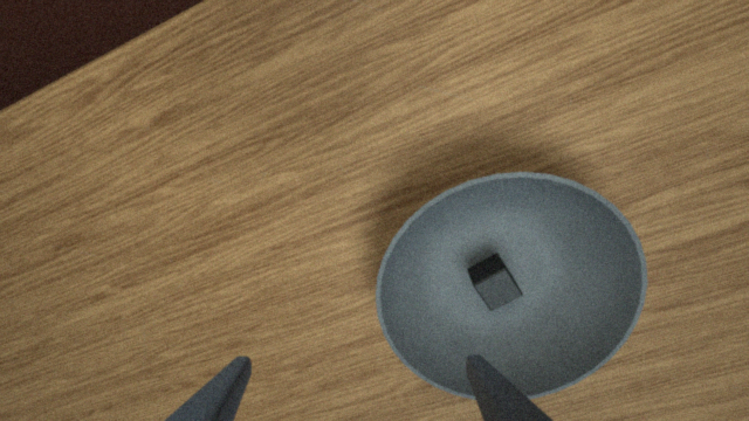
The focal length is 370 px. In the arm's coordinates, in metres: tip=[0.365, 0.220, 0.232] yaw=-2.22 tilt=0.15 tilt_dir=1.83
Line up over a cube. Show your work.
Cube: pixel (494, 282)
Spot straight below the gripper: (378, 230)
Error right in the image ≈ 0.078 m
Error up in the image ≈ -0.022 m
Image right, in the arm's axes = (cos(yaw), sin(yaw)) = (cos(-2.22), sin(-2.22)) = (-0.605, -0.797)
Image up, in the arm's axes = (-sin(yaw), cos(yaw)) = (0.797, -0.605)
Move = error right × image right + error up × image up = 0.078 × (-0.605, -0.797) + (-0.022) × (0.797, -0.605) = (-0.065, -0.049) m
New position = tip + move = (0.365, 0.220) + (-0.065, -0.049) = (0.300, 0.171) m
Length of the move = √((-0.065)² + (-0.049)²) = 0.081 m
Already lined up (within 0.02 m)? 0.081 ≥ 0.02, so no
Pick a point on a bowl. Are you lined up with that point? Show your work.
Bowl: pixel (551, 264)
Spot straight below the gripper: (378, 230)
Error right in the image ≈ 0.124 m
Error up in the image ≈ -0.019 m
Image right, in the arm's axes = (cos(yaw), sin(yaw)) = (cos(-2.22), sin(-2.22)) = (-0.605, -0.797)
Image up, in the arm's axes = (-sin(yaw), cos(yaw)) = (0.797, -0.605)
Move = error right × image right + error up × image up = 0.124 × (-0.605, -0.797) + (-0.019) × (0.797, -0.605) = (-0.090, -0.087) m
New position = tip + move = (0.365, 0.220) + (-0.090, -0.087) = (0.275, 0.133) m
Length of the move = √((-0.090)² + (-0.087)²) = 0.125 m
Lined up (within 0.02 m)? 0.125 ≥ 0.02, so no
